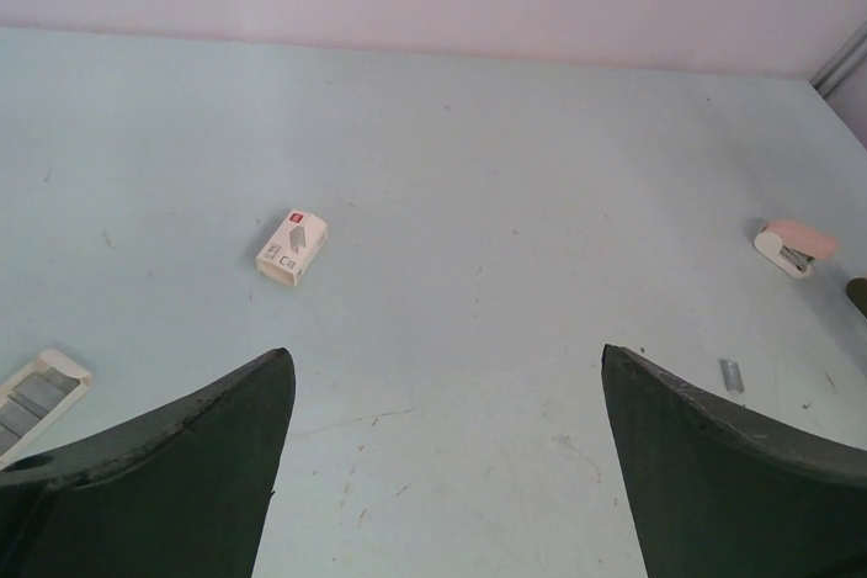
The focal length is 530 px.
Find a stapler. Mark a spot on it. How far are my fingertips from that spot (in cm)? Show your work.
Where the fingertips would meet: pixel (447, 360), depth ≈ 14.9 cm
Stapler: pixel (793, 245), depth ≈ 52.4 cm
Ahead = object depth - fingertip depth = 52.4 - 14.9 = 37.5 cm
Right of the fingertips ≈ 34.1 cm
Down from the fingertips ≈ -6.9 cm
Total distance = sqrt(ahead^2 + right^2 + down^2) = sqrt(37.5^2 + 34.1^2 + (-6.9)^2) = 51.2 cm
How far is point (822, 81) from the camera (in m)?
0.789
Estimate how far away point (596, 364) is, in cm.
42.2
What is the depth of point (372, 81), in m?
0.528
